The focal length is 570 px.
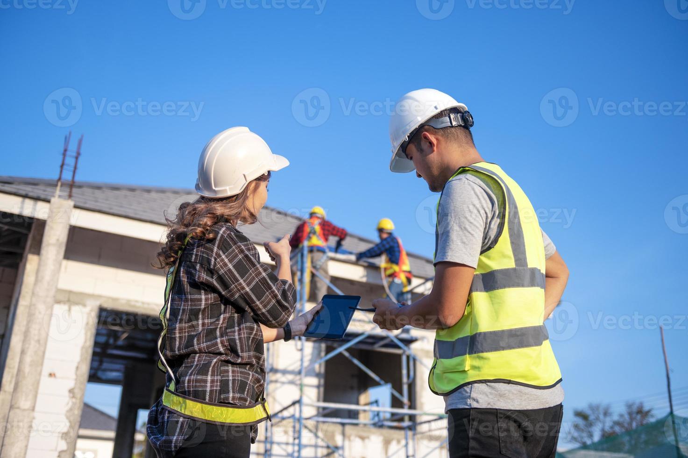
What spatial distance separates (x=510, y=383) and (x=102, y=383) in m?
23.4

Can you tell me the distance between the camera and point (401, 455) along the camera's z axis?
11.1 m

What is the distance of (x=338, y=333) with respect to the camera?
276 centimetres

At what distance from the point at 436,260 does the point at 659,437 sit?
6412 millimetres

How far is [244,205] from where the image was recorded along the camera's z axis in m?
2.75

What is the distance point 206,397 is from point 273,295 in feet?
1.63

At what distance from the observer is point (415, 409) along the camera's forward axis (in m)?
11.6

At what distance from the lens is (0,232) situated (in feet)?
32.0

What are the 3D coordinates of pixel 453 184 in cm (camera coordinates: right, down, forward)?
(42, -17, 217)

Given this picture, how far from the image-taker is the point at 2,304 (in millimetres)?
10352

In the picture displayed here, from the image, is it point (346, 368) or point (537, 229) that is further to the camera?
point (346, 368)

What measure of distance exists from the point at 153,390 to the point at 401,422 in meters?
7.36

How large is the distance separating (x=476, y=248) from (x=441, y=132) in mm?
662

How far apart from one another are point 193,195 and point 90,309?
6594 mm

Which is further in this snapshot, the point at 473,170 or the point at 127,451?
the point at 127,451

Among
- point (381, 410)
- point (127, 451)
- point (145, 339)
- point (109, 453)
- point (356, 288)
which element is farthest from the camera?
point (109, 453)

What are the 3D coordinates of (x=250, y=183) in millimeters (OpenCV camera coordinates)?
(-463, -225, 2812)

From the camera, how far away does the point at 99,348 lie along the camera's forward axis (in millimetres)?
16047

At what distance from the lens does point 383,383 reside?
38.3ft

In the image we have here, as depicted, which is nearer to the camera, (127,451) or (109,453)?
(127,451)

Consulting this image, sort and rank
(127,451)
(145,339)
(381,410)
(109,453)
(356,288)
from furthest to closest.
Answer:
1. (109,453)
2. (127,451)
3. (145,339)
4. (356,288)
5. (381,410)

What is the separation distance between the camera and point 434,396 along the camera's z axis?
1197 centimetres

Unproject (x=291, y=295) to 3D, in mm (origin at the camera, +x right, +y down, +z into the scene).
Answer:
(-235, 297, 2559)
